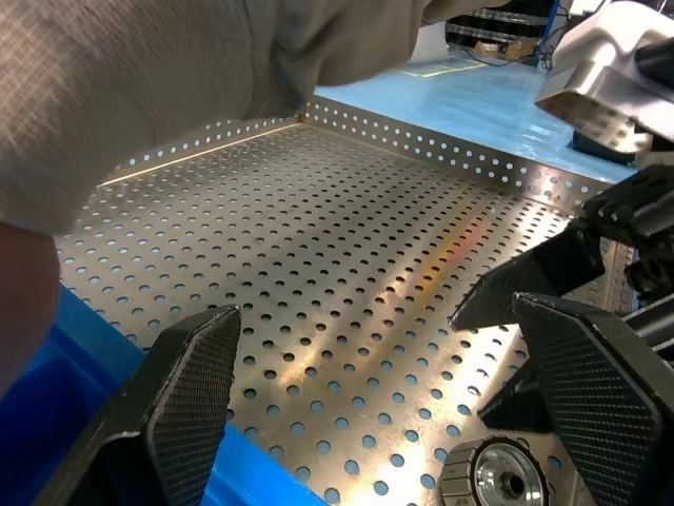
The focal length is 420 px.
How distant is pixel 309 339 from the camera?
0.310 m

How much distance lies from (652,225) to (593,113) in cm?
4.9

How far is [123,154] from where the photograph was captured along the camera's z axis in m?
0.114

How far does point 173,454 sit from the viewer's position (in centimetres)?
6.7

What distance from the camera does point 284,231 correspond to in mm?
430

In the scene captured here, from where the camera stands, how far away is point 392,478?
0.228 m

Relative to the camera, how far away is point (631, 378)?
6.6cm

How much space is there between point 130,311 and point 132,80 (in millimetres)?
258

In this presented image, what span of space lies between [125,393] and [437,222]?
0.443m

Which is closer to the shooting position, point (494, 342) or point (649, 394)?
point (649, 394)

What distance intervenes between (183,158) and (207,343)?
53.7cm

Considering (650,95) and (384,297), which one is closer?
(650,95)

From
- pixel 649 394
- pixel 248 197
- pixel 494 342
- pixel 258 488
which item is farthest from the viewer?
pixel 248 197

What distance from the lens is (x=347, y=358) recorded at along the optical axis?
0.294 m

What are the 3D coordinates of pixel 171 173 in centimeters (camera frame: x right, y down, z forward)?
(-20.7, -10.2, 51.2)

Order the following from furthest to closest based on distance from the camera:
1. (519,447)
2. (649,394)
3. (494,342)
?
(494,342) → (519,447) → (649,394)

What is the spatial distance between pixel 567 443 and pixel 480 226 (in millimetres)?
426

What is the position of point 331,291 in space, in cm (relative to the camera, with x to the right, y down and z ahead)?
(-0.6, 3.1, 36.0)

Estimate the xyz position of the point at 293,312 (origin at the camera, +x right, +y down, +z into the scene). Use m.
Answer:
(-0.036, 0.046, 0.332)

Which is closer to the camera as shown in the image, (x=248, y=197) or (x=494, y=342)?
(x=494, y=342)

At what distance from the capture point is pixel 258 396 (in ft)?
0.856

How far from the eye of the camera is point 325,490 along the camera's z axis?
0.220 meters

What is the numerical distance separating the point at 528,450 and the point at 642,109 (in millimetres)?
150
